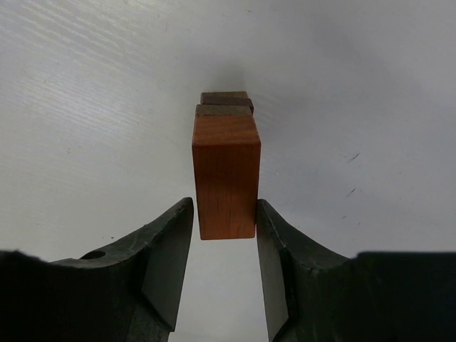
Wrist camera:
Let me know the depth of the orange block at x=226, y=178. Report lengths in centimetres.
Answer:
roughly 12.9 cm
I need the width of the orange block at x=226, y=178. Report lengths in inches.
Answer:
roughly 1.1 in
